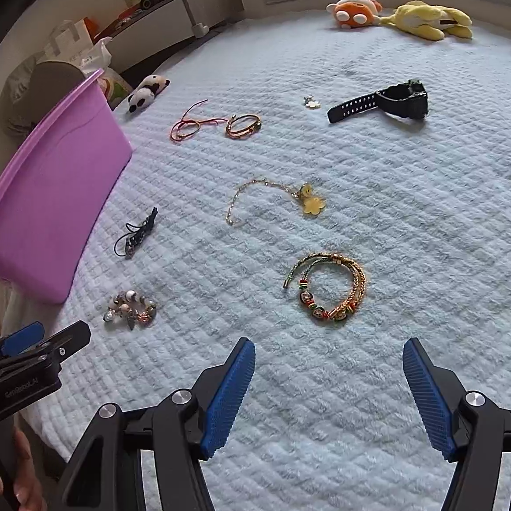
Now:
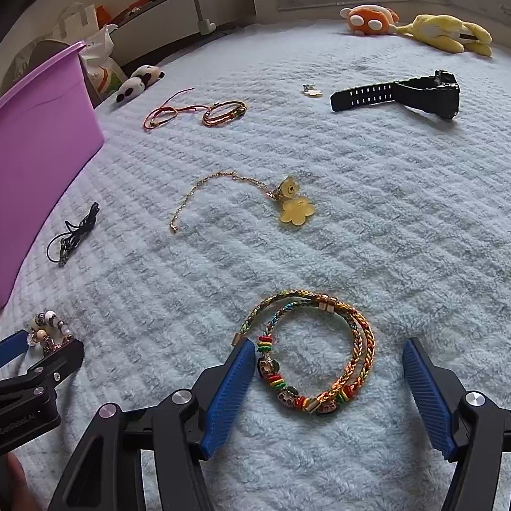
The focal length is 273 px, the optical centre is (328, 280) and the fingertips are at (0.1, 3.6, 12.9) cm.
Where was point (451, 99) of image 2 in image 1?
[420, 106]
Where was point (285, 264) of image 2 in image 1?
[310, 239]
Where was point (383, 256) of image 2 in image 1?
[368, 230]
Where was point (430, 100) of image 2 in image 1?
[404, 108]
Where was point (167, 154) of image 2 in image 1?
[204, 164]
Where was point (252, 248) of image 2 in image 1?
[288, 231]
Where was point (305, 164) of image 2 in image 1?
[315, 171]
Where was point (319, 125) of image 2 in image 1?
[321, 138]
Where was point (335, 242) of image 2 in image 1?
[339, 223]
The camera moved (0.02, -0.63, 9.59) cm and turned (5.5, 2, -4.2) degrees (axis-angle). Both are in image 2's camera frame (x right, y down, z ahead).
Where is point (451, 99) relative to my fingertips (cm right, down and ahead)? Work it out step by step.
In image 1: (420, 106)
Lens distortion: too large to triangulate
Depth ≈ 19.9 cm
Right of the camera ≈ 11.9 cm
Down from the camera ≈ -17.4 cm
From the fingertips = (right, down, depth) - fingertips = (11.9, -17.4, 19.9) - (0.1, 3.6, 12.9) = (11.8, -21.0, 7.0) cm
Between the fingers? no
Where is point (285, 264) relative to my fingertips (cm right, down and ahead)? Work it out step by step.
In image 1: (310, 239)
Lens distortion: small
With the camera's turn undone = (310, 239) rotated by (-5.5, -2, 4.2) degrees = (303, 264)
Shift in x = 303 - 285 = 18 px
Pixels from centre = 303 - 328 = -25 px
Depth = (focal length · move right - pixels from centre · move ahead) / shift = (273 · 0.02 - (-25) · 9.59) / 18 = (5.46 - (-239.75)) / 18 = 245.21 / 18 = 13.6 cm
Right of the camera = (x - centre x) · depth / focal length = (285 - 328) · 13.6 / 273 = -2.1 cm
Down from the camera = (y - centre y) · depth / focal length = (264 - 280) · 13.6 / 273 = -0.8 cm
From the fingertips = (right, down, depth) - fingertips = (-2.1, -0.8, 13.6) - (0.1, 3.6, 12.9) = (-2.2, -4.4, 0.7) cm
Between the fingers? no
